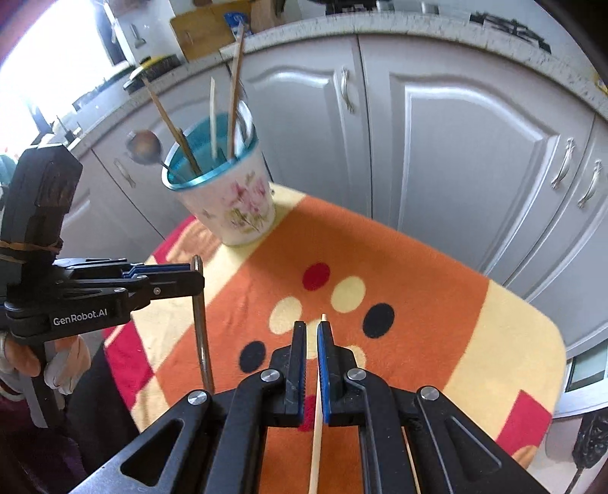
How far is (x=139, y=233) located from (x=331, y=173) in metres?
0.61

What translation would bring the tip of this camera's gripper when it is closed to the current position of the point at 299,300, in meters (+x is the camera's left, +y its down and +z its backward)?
(0.008, -0.005, -0.110)

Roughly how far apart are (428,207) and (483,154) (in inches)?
8.30

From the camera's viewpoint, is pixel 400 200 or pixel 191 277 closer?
pixel 191 277

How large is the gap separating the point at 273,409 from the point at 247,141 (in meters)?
0.23

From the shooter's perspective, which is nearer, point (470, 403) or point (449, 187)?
point (470, 403)

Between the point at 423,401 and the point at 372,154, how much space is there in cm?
55.3

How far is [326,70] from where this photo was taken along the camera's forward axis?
1.197ft

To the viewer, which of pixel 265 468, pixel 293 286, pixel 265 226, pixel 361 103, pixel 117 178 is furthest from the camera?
pixel 117 178

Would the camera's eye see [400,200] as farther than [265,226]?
Yes

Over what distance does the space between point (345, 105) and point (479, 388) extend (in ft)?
1.80

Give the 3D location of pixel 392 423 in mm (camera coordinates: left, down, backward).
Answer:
(-25, 44, -54)

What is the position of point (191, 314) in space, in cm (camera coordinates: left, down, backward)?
(13.9, 5.4, -25.8)

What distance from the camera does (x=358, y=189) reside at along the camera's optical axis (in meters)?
0.63

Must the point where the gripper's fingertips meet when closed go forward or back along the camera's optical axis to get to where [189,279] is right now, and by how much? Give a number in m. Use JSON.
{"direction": "forward", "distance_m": 0.023}

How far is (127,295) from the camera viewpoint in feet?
0.33

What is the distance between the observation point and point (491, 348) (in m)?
0.16

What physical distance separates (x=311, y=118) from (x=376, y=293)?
1.676ft

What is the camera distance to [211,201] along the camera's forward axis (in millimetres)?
222

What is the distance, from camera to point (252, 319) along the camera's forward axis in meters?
0.24

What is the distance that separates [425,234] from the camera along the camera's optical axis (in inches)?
22.56

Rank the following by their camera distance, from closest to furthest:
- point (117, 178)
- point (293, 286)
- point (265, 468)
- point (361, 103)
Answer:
point (265, 468) < point (293, 286) < point (361, 103) < point (117, 178)

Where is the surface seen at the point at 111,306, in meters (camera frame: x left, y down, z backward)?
(0.099, 0.019, -0.089)

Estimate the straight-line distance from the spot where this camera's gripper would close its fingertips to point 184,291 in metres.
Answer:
0.09

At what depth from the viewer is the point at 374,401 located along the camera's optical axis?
0.210ft

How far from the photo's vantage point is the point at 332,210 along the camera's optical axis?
0.30m

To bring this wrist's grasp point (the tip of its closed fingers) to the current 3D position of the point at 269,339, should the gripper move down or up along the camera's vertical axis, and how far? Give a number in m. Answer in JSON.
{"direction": "down", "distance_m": 0.032}
